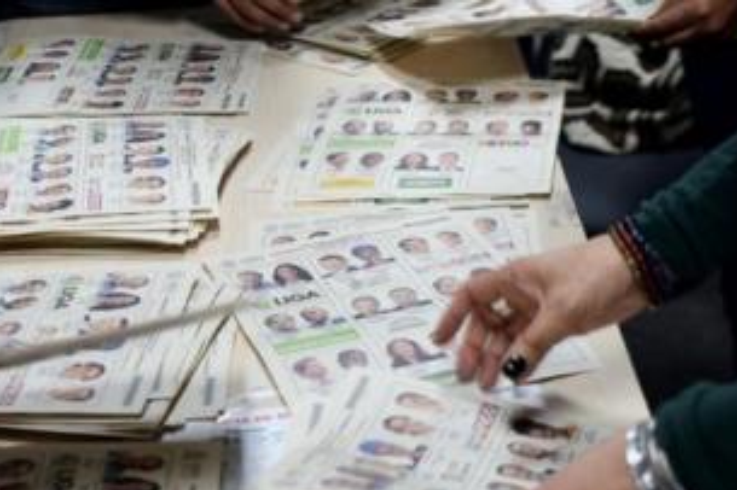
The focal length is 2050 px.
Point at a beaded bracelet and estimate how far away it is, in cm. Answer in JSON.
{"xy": [643, 261], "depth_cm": 133.1}
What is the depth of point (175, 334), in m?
1.389
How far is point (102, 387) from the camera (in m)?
1.329
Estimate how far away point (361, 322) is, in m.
1.398
